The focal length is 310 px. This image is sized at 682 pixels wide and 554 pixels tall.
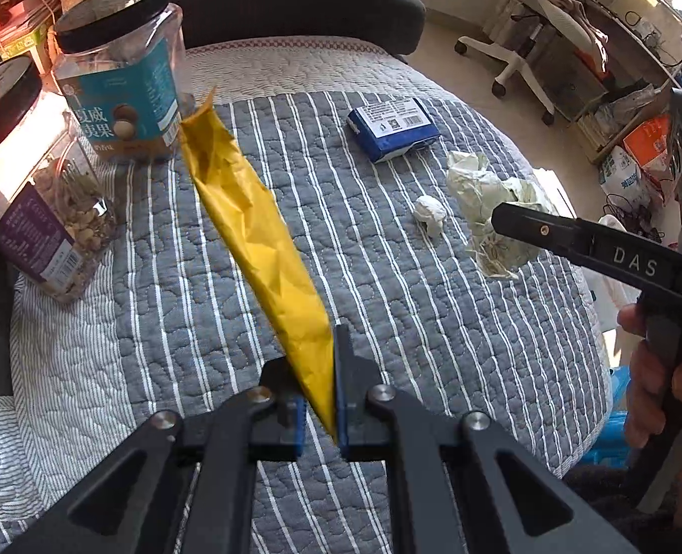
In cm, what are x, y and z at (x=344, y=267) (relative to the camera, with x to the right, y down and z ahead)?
(0.2, -0.8, 25.0)

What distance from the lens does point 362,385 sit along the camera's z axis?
0.08 meters

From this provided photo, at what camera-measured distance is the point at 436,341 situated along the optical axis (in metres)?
0.25

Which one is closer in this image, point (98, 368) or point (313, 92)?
point (98, 368)

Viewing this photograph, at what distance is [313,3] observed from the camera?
1.003 feet

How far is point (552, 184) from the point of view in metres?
0.86

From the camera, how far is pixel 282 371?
0.09m

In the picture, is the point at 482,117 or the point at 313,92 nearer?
the point at 313,92

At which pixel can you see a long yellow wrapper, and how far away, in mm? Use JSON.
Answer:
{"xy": [253, 237], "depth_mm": 78}

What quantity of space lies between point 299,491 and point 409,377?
0.391ft

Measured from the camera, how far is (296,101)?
0.952 feet

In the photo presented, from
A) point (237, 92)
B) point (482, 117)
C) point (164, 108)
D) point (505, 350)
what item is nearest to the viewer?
point (164, 108)

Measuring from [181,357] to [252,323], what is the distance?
5.8cm

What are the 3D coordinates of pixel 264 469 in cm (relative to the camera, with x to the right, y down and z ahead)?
(-5.0, 13.5, 17.9)

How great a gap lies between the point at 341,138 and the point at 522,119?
113.4cm

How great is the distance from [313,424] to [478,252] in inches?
6.38

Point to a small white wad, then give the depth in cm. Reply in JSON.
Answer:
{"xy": [430, 212], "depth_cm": 26.6}

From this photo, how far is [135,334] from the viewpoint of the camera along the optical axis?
0.606 feet

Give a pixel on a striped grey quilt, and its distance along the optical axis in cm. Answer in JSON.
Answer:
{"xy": [433, 343], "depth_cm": 24.5}

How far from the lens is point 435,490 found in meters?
0.05
